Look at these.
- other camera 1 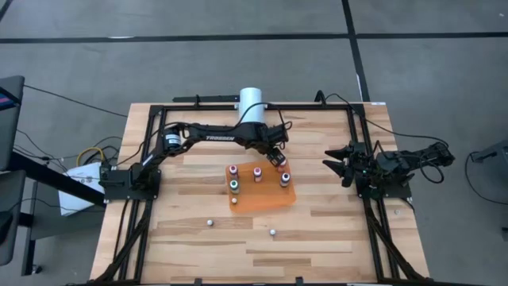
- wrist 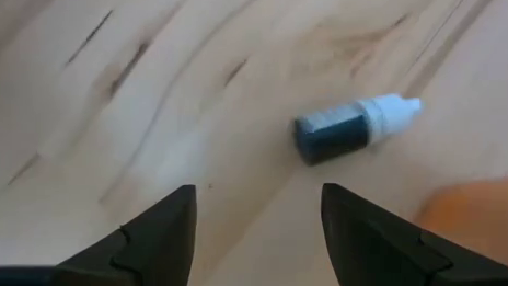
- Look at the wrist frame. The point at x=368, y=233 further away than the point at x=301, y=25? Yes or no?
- No
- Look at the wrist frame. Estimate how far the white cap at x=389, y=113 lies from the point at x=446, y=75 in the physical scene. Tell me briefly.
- Approximately 1.4 inches.
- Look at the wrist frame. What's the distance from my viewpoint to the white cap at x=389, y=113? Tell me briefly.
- 5.4 inches or so.
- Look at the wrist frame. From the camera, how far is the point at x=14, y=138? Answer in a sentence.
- I'd estimate 5.5 inches.
